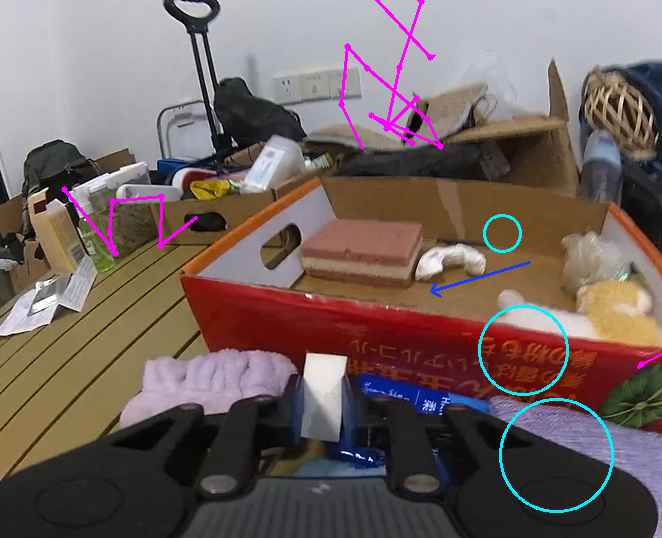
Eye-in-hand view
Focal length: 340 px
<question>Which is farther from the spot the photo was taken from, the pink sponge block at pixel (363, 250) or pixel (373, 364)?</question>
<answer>the pink sponge block at pixel (363, 250)</answer>
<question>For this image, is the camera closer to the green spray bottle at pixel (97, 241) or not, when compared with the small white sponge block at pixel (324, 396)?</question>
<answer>no</answer>
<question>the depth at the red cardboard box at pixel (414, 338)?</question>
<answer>15.7 centimeters</answer>
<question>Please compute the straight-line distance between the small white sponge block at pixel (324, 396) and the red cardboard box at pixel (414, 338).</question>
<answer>5.4 centimeters</answer>
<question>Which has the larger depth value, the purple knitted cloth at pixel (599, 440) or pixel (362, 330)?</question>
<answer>pixel (362, 330)</answer>
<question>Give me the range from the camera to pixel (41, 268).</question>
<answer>68.3 centimeters</answer>
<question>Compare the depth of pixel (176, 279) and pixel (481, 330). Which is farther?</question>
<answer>pixel (176, 279)</answer>
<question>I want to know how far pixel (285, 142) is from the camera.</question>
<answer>39.6 centimeters</answer>
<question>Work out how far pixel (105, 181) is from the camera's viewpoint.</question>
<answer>41.2 centimeters</answer>
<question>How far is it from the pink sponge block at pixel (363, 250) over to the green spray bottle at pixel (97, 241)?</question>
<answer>38.4 centimeters</answer>
